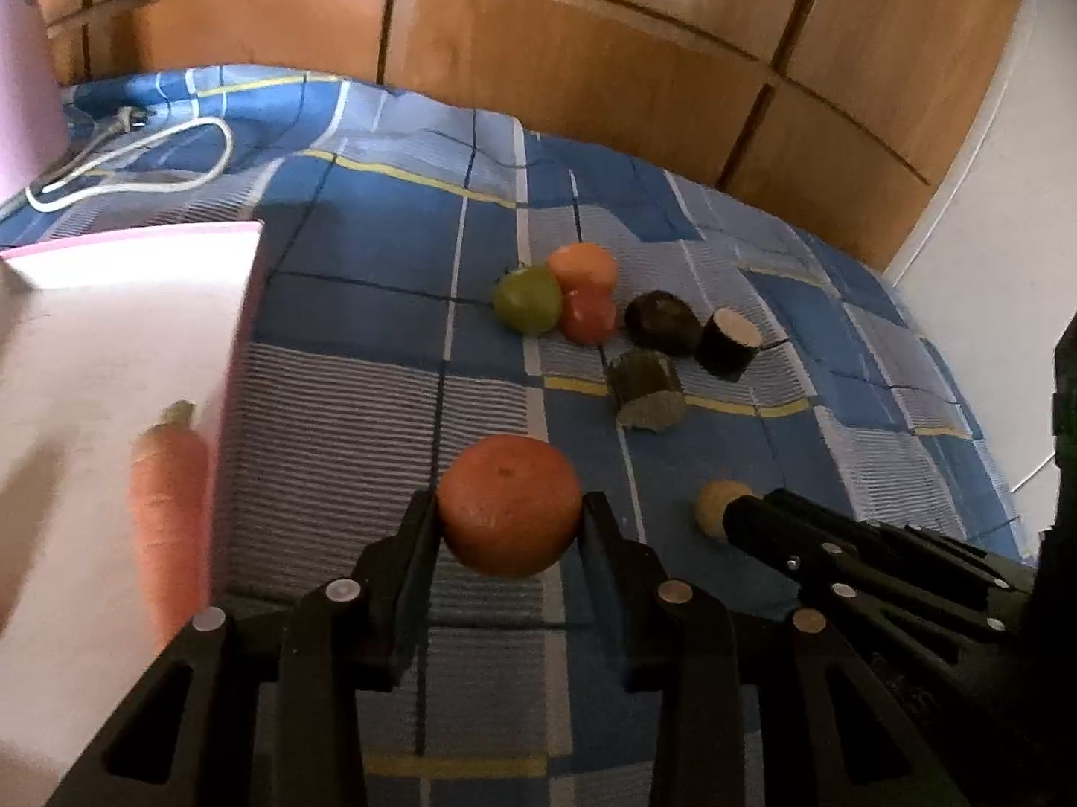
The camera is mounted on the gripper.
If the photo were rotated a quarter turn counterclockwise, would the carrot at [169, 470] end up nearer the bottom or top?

bottom

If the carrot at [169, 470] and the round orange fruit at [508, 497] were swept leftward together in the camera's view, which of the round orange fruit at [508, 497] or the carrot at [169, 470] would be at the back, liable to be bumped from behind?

the round orange fruit

